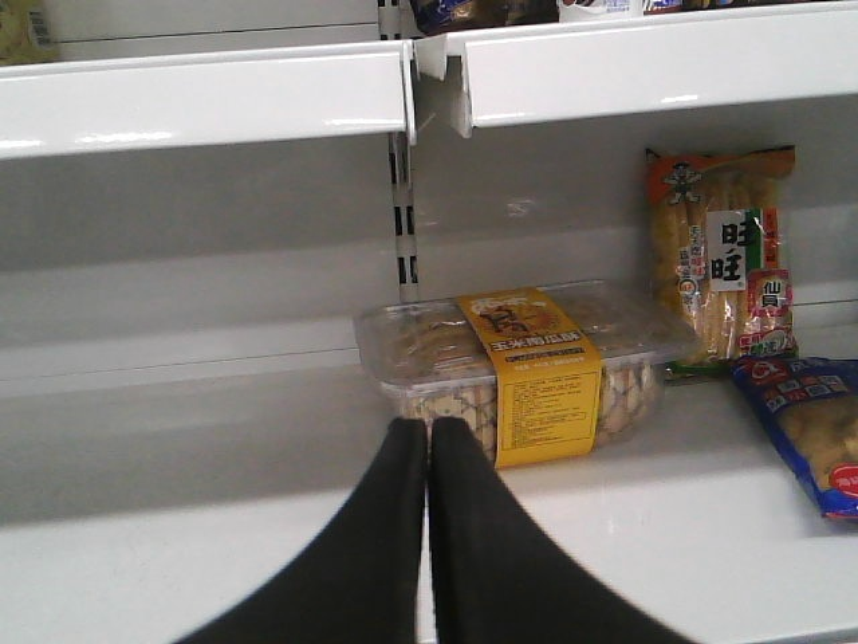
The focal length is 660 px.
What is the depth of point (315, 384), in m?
0.641
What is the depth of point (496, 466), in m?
0.486
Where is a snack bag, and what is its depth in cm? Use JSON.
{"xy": [717, 247], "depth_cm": 58.9}
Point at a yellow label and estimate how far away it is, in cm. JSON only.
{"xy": [530, 364], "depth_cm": 44.9}
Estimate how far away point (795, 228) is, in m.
0.660
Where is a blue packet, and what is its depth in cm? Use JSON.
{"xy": [811, 430], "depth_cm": 46.7}
